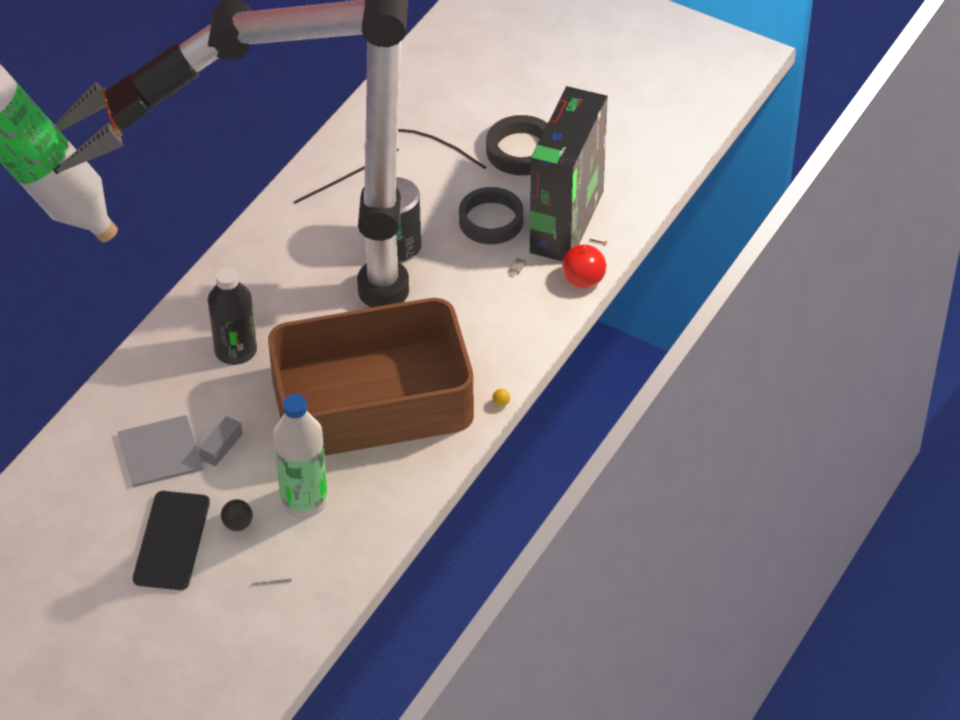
(1) what is distance of the bottle near <300, 460> to the camera
I need it in metres. Leave out the unit.
Solution: 3.24
(2) Which has the larger depth value, pixel <496, 461> or the block near <220, 441>?
Solution: pixel <496, 461>
(3) Please tell me the depth of pixel <332, 15> as seen from the camera. I need it in metres. Leave out the unit.
Solution: 3.23
